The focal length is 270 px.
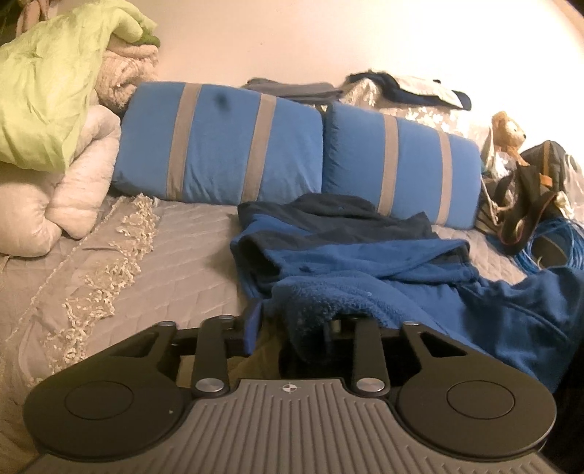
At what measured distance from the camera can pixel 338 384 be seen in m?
0.060

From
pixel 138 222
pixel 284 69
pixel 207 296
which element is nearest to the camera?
pixel 207 296

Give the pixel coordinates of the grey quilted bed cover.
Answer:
(164,262)

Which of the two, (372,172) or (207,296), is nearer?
(207,296)

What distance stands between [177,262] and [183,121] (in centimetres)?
34.2

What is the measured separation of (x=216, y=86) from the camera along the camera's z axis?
22.45 inches

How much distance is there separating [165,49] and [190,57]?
0.107 metres

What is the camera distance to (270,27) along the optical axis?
2.472ft

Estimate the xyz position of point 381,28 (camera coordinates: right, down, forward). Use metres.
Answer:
(0.342, -0.825, 0.756)

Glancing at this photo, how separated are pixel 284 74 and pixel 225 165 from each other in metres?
0.506

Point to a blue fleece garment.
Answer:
(365, 262)

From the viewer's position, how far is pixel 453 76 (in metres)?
0.816

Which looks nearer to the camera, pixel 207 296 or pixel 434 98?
pixel 207 296

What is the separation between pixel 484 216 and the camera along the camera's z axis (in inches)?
27.44

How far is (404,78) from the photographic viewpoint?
688 millimetres

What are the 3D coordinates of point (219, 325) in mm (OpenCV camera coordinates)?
(-26, 30, 91)

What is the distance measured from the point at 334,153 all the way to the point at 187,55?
0.663 m

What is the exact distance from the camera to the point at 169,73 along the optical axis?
2.476ft

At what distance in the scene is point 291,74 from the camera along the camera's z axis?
0.834 meters
